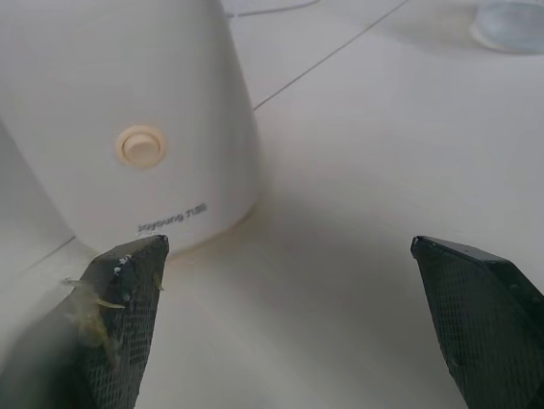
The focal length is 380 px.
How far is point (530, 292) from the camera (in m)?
0.065
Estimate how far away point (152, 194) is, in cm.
19.6
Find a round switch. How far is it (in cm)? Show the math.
Position in the image: (141, 144)
Edge pixels: (116, 146), (164, 146)
Size in pixels = 164 − 116 = 48 px
Physical size ≈ 2.2 cm
Depth = focal length × physical size / size in pixels = 380 × 2.2 / 48 = 17.4 cm
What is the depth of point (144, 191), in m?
0.193
